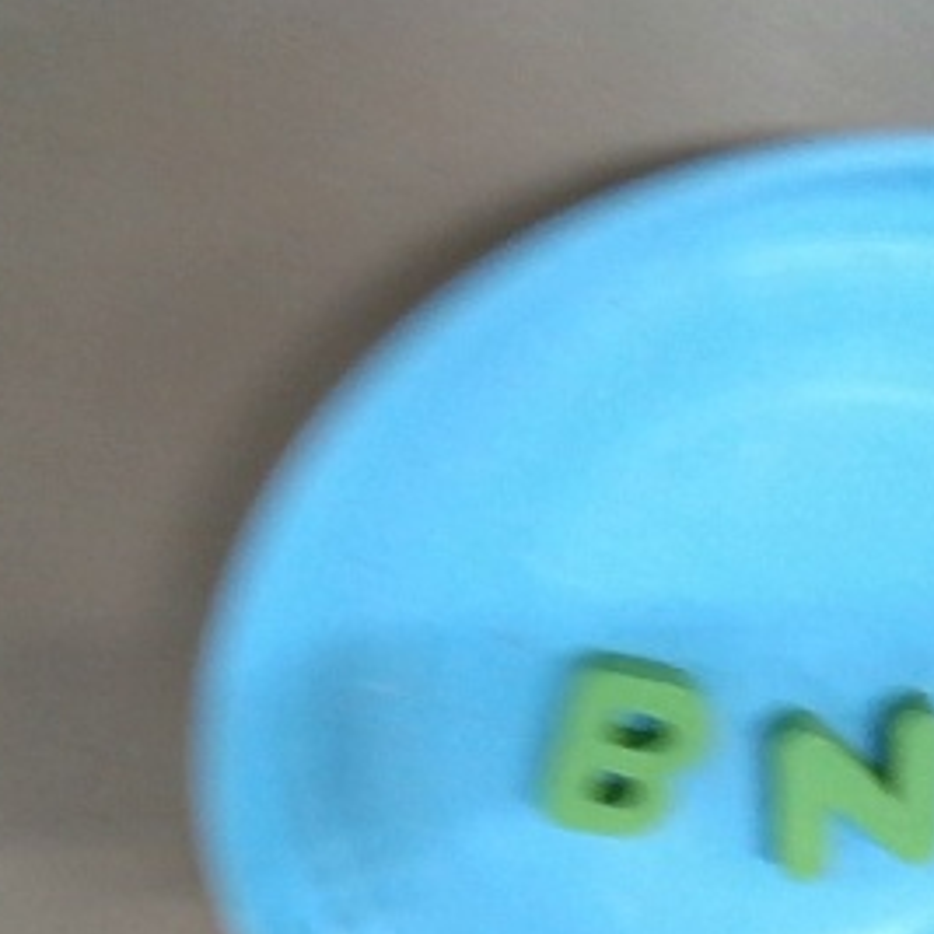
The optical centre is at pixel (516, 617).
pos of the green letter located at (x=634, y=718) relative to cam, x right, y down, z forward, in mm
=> (20, 17, 229)
